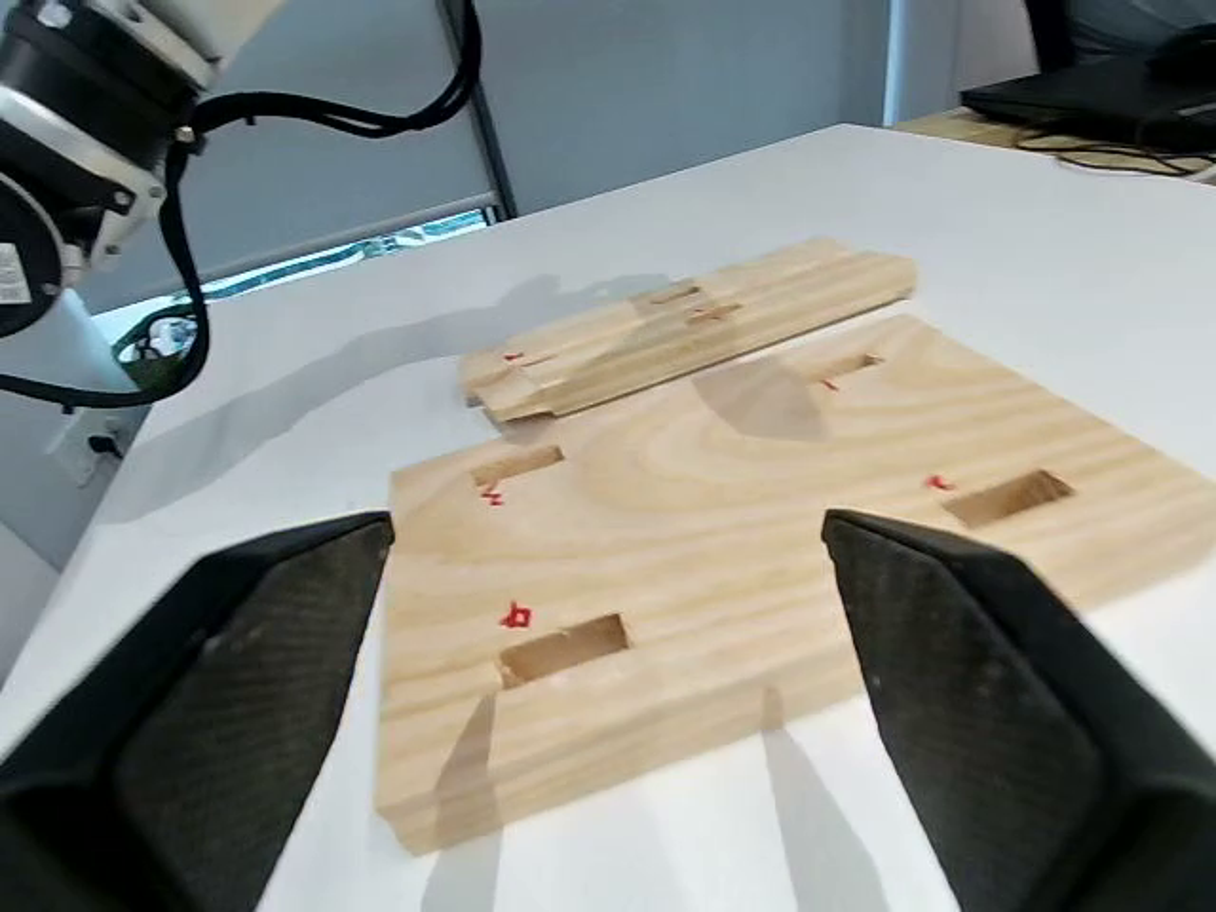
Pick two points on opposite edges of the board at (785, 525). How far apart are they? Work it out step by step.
True size ≈ 23.5 cm
Edges: (385, 673), (1087, 414)
Apparent size = √((1087 - 385)² + (673 - 414)²) = 748 px
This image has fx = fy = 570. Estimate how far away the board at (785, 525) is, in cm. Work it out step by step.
Depth = focal length · true size / apparent size = 570 · 23.5 / 748 = 17.9 cm
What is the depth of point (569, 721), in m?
0.14
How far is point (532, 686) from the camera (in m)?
0.15
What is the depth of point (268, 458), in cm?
31.3
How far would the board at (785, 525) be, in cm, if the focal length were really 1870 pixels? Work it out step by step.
Depth = focal length · true size / apparent size = 1870 · 23.5 / 748 = 58.8 cm
